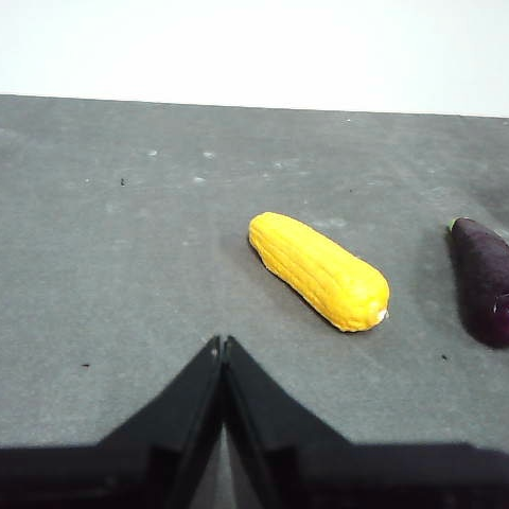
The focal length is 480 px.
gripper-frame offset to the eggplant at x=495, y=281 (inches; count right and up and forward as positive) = [7.1, -2.2, 7.0]
